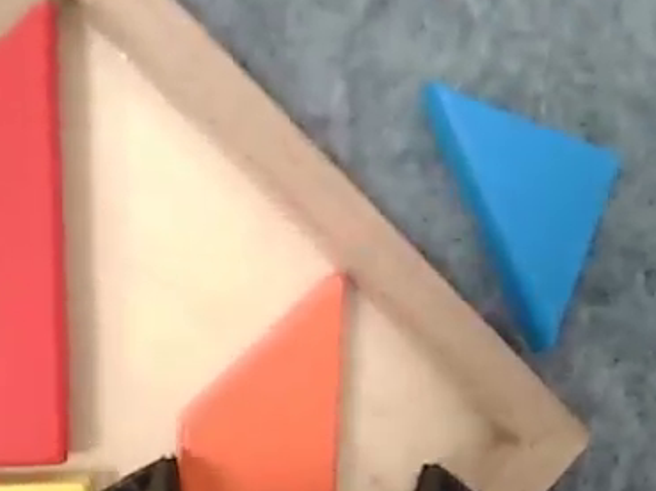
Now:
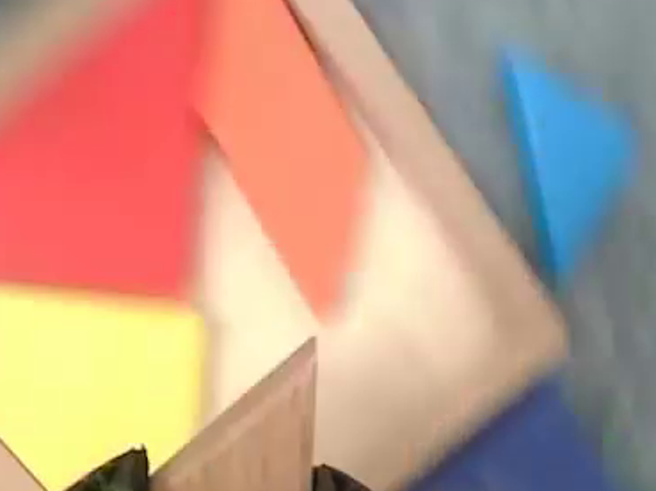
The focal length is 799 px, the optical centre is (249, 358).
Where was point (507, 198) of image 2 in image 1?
[459, 253]
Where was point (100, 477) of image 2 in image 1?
on the gripper
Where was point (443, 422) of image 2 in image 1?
out of view
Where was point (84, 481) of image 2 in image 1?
on the gripper
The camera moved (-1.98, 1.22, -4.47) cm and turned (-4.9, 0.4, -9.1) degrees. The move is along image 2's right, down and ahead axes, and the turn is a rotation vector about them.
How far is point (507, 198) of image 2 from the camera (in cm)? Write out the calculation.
Match in image 1: (459, 253)
Lens distortion: small
Corrected for the turn = (459, 253) rotated by (4.9, -0.4, 9.1) degrees = (475, 218)
Shift in x = 475 - 507 = -32 px
Pixels from centre = 475 - 249 = 226 px
Depth = (focal length * move right - pixels from centre * move ahead) / shift = (799 * (-1.98) - 226 * (-4.47)) / (-32) = (-1582.02 - (-1010.22)) / (-32) = -571.8 / (-32) = 17.9 cm
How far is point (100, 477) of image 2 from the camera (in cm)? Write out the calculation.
Match in image 1: it moves with the camera, so can't triangulate
Depth ~ 11.9 cm
